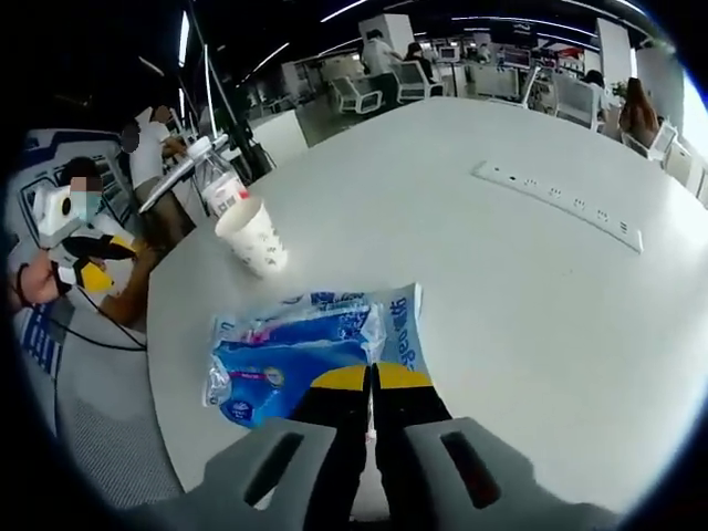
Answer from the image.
Estimate depth: the power strip at x=559, y=205.
Answer: As far as I can tell, the power strip at x=559, y=205 is 22.5 cm from the camera.
Which is more close to camera, the spot at pixel x=249, y=214 or the spot at pixel x=502, y=314?
Answer: Of the spot at pixel x=502, y=314 and the spot at pixel x=249, y=214, the one nearer the lens is the spot at pixel x=502, y=314.
Who is nearer to the camera, the cup at x=254, y=235 or the spot at pixel x=472, y=316?
Answer: In the comparison between the cup at x=254, y=235 and the spot at pixel x=472, y=316, the closer to the camera is the spot at pixel x=472, y=316.
